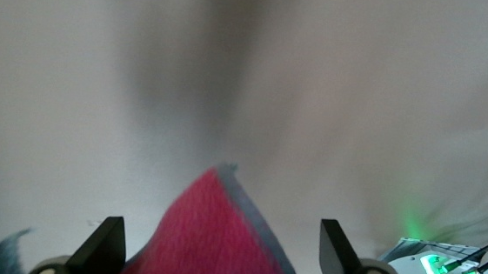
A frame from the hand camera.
- the cloth at x=214, y=250 separation from fingertips: 2.7 cm.
